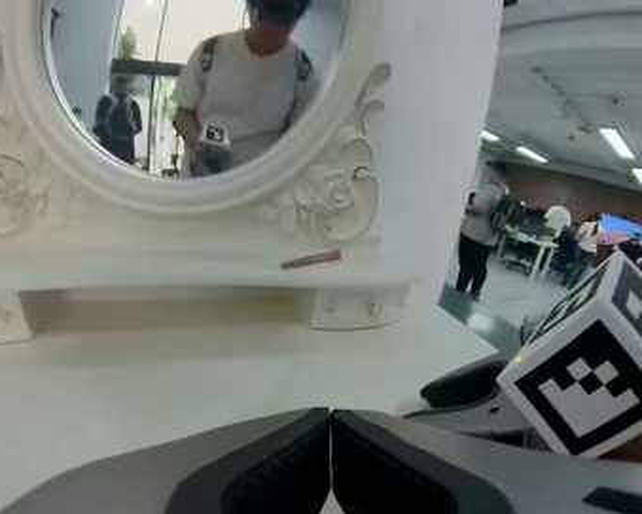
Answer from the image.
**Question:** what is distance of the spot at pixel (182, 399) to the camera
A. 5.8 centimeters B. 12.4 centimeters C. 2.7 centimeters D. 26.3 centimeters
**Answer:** D

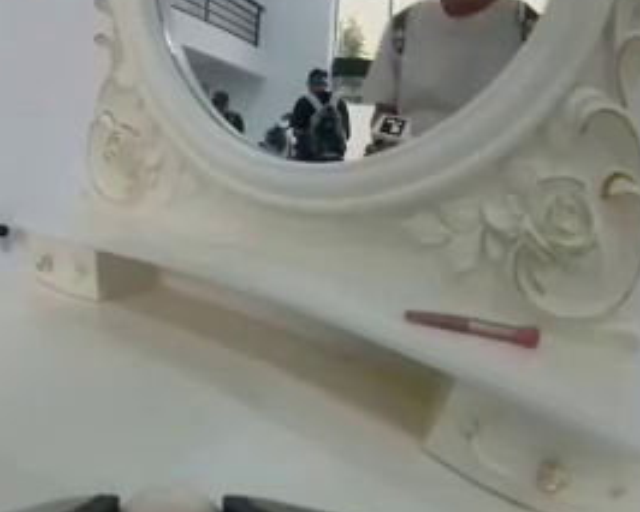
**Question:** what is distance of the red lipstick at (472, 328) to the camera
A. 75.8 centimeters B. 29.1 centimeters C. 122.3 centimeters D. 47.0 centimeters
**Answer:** B

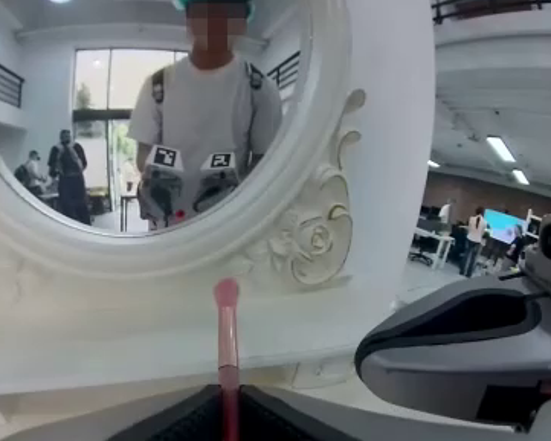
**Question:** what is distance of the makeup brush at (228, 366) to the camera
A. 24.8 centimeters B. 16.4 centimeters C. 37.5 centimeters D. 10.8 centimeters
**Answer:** D

